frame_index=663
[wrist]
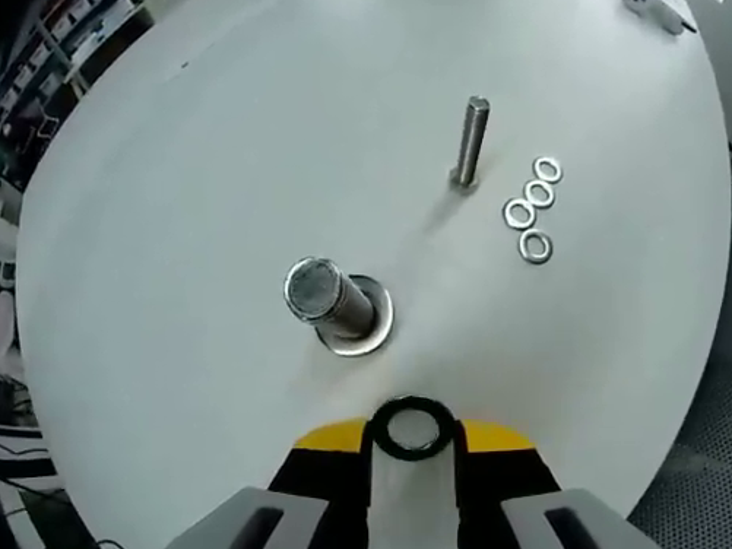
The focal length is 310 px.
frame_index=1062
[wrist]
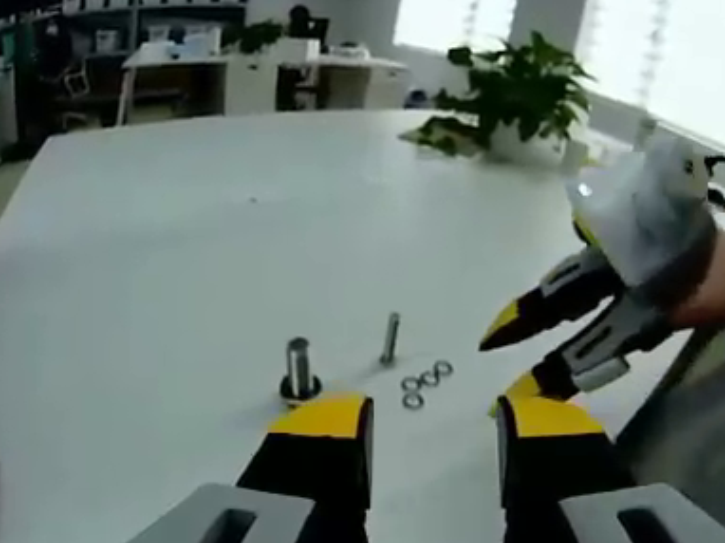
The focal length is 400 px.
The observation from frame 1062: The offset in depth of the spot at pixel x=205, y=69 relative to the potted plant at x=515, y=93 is 250 centimetres.
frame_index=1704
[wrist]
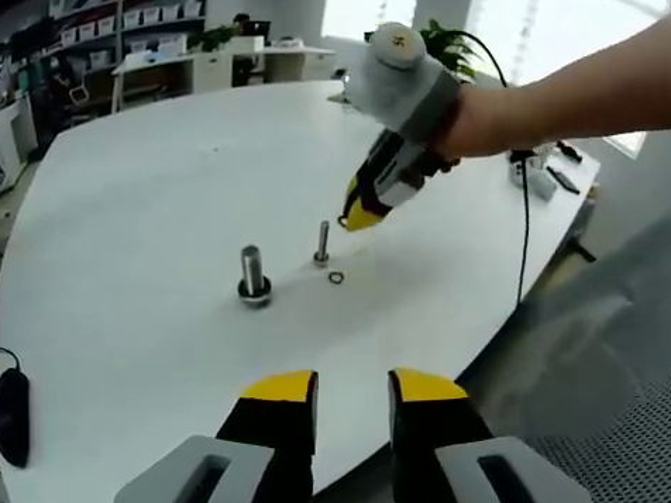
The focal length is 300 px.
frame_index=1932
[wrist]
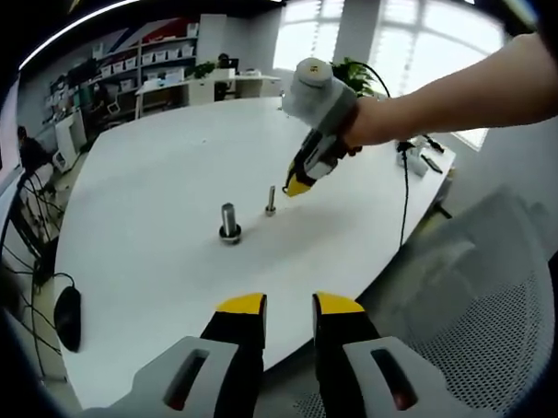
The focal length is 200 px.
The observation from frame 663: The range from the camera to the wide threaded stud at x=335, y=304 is 9 centimetres.
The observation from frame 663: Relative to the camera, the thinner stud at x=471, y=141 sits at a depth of 12 centimetres.
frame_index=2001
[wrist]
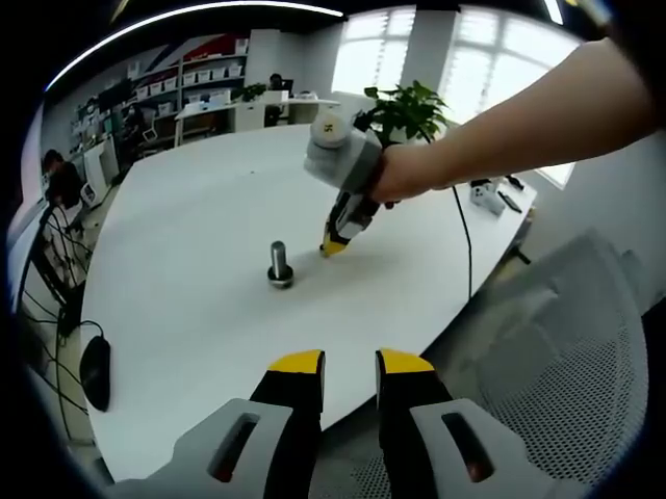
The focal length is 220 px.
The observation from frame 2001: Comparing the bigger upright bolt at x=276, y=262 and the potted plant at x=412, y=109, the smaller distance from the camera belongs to the bigger upright bolt.
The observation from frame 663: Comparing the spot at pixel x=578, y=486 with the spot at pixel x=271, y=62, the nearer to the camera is the spot at pixel x=578, y=486.
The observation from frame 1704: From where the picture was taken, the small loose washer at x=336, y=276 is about 35 centimetres away.
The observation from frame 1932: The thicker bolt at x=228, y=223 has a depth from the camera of 28 centimetres.
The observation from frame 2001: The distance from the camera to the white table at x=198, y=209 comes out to 40 centimetres.
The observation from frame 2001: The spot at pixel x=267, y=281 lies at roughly 30 centimetres from the camera.
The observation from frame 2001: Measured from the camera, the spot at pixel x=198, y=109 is 196 centimetres away.
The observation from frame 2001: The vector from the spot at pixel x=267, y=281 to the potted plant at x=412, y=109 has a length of 89 centimetres.
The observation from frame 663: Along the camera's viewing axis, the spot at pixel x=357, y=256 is 16 centimetres out.
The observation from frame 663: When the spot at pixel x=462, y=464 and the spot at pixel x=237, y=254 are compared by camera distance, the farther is the spot at pixel x=237, y=254.
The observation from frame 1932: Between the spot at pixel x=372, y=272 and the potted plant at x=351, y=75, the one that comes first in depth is the spot at pixel x=372, y=272.
